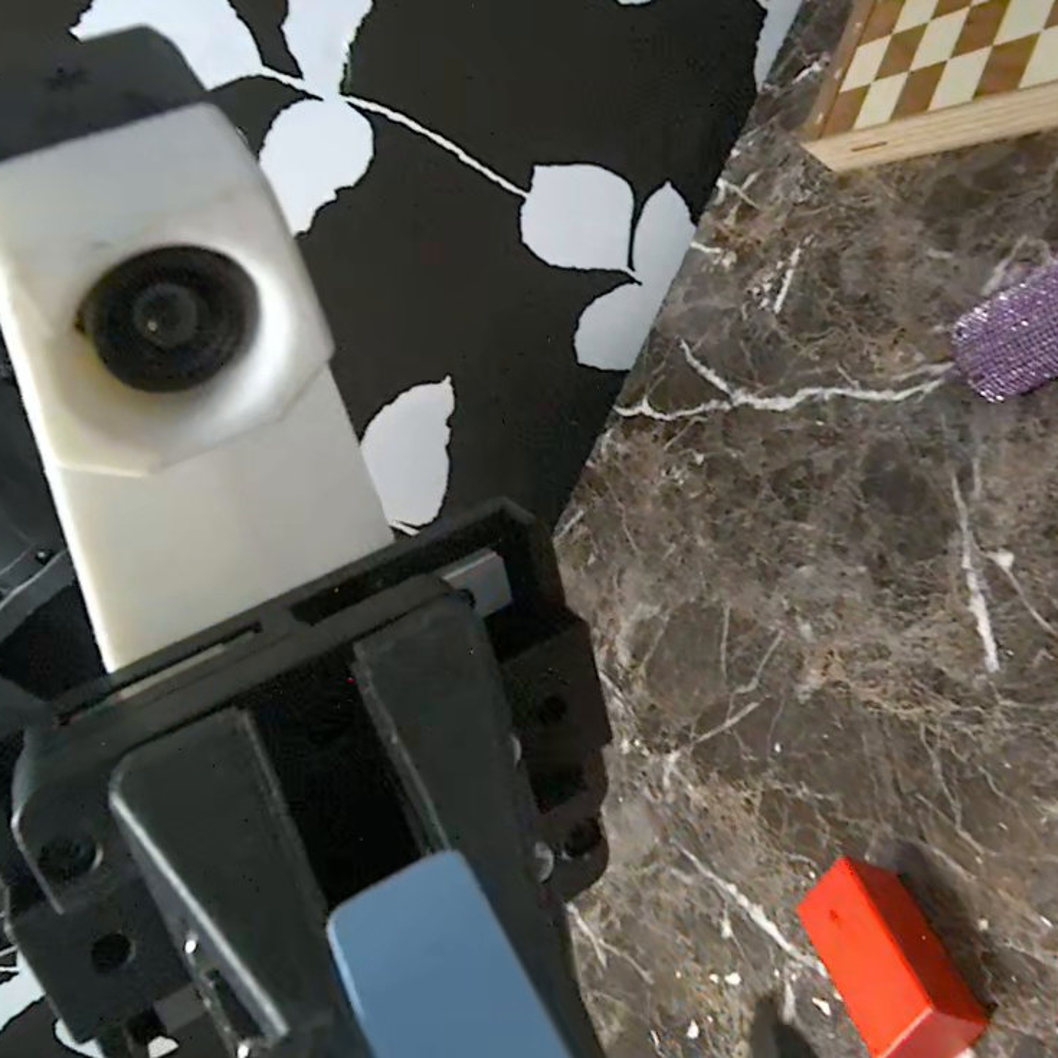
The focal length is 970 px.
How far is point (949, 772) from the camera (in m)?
0.360
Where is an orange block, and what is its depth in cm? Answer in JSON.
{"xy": [914, 1008], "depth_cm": 30.7}
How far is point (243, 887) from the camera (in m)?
0.127
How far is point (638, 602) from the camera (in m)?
0.570
